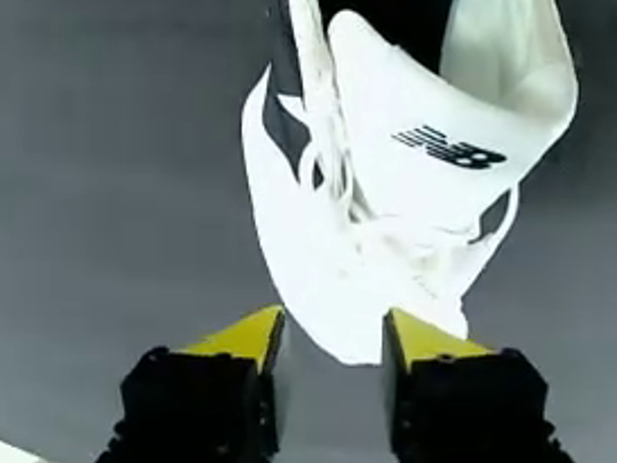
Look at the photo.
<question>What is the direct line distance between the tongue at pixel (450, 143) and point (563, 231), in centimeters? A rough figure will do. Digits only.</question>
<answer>18</answer>
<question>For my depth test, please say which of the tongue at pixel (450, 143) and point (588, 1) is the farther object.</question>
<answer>point (588, 1)</answer>
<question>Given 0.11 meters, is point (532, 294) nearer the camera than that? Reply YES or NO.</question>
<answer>NO.</answer>
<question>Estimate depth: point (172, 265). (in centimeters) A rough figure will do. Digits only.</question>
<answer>28</answer>
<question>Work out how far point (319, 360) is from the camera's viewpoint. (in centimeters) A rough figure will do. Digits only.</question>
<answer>31</answer>
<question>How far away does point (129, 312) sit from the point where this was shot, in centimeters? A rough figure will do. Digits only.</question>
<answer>30</answer>
